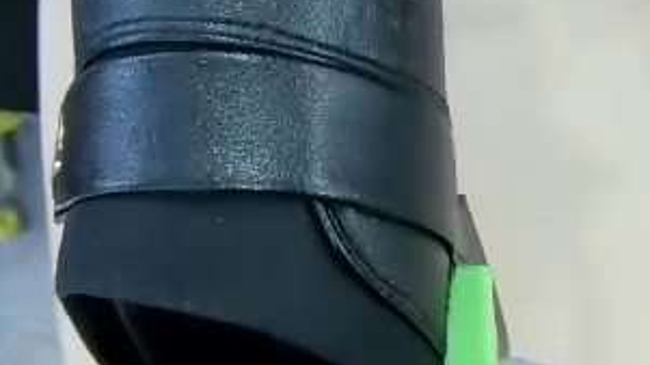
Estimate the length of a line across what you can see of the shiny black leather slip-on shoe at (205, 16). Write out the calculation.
Physical size ≈ 6.0 cm
Edges: (74, 16), (441, 16)
Size in the image = 441 - 74 = 367 px
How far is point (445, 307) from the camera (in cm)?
12.1
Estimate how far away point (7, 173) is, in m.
1.34
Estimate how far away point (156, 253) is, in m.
0.10
